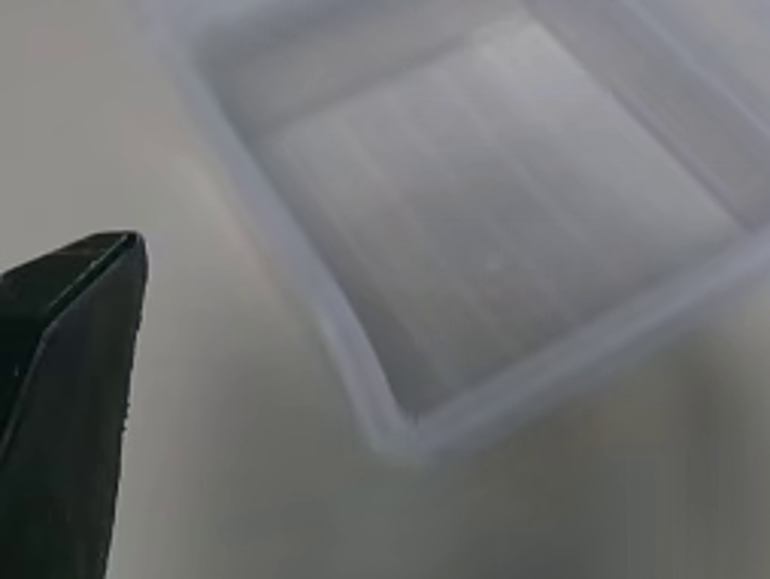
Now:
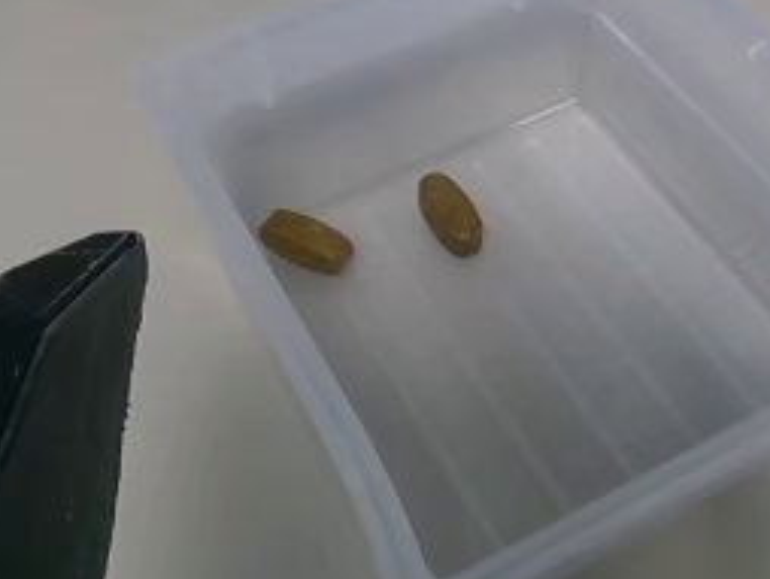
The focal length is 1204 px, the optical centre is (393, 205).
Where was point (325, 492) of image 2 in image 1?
[311, 366]
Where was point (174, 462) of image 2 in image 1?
[172, 346]
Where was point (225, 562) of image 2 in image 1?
[223, 429]
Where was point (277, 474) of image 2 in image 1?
[266, 352]
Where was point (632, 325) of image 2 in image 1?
[583, 209]
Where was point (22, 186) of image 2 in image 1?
[19, 108]
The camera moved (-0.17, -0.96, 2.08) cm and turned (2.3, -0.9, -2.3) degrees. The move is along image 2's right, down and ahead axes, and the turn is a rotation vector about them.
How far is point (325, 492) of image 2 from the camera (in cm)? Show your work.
Match in image 1: (311, 366)
Lens distortion: small
Without the rotation = (311, 366) rotated by (-2.3, 0.9, 2.3) degrees = (322, 412)
Disparity in y = 412 - 492 = -80 px
Pixels from centre = 412 - 205 = 207 px
Depth = (focal length * move down - pixels from centre * move ahead) / disparity = (1204 * (-0.96) - 207 * 2.08) / (-80) = (-1155.84 - 430.56) / (-80) = -1586.4 / (-80) = 19.8 cm
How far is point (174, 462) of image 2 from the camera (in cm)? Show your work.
Match in image 1: (172, 346)
Lens distortion: small
Without the rotation = (172, 346) rotated by (-2.3, 0.9, 2.3) degrees = (184, 386)
Disparity in y = 386 - 462 = -76 px
Pixels from centre = 386 - 205 = 181 px
Depth = (focal length * move down - pixels from centre * move ahead) / disparity = (1204 * (-0.96) - 181 * 2.08) / (-76) = (-1155.84 - 376.48) / (-76) = -1532.32 / (-76) = 20.2 cm
